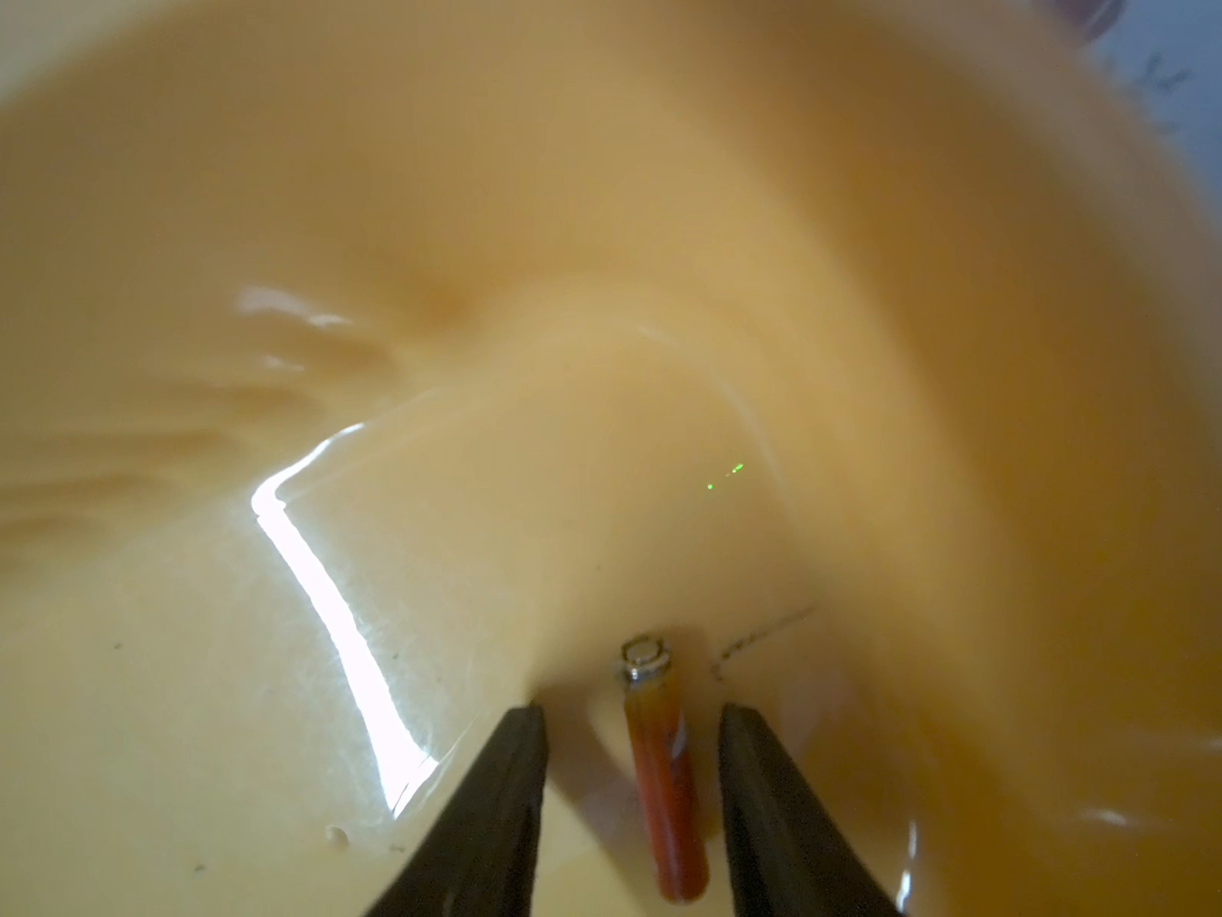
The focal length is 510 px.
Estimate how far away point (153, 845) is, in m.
0.102
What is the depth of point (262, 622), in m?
0.095
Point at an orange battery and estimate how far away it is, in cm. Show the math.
Location: (661, 779)
Opposite edges: (636, 773), (691, 764)
Size in the image = √((691 − 636)² + (773 − 764)²) = 56 px
True size ≈ 1.0 cm
Distance = focal length × true size / size in the image = 510 × 1.0 / 56 = 9.1 cm
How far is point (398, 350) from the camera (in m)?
0.087
